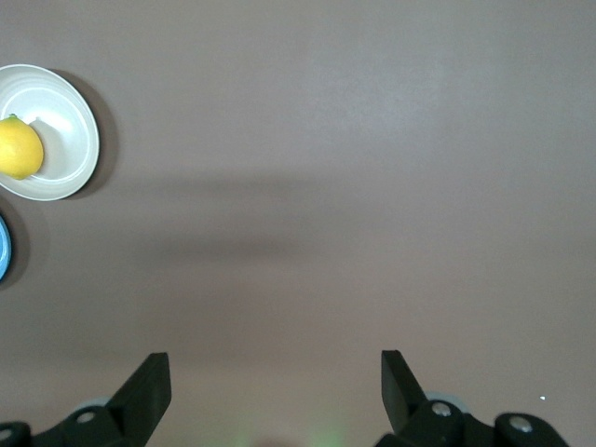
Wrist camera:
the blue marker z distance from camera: blue marker not visible
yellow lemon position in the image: column 19, row 146
